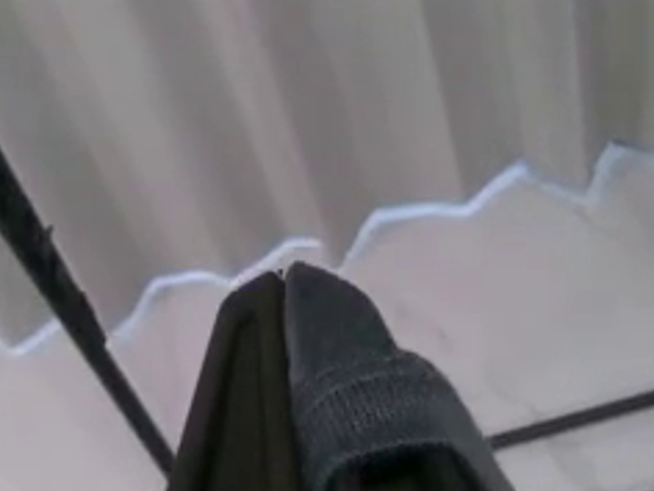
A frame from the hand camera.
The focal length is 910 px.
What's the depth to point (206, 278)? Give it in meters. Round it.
Maybe 1.61 meters.

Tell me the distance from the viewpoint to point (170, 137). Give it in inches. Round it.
It's about 56 inches away.

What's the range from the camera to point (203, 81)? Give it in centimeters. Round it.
Maybe 138 centimeters.

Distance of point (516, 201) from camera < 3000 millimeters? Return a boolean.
True

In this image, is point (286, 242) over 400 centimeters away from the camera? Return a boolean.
False

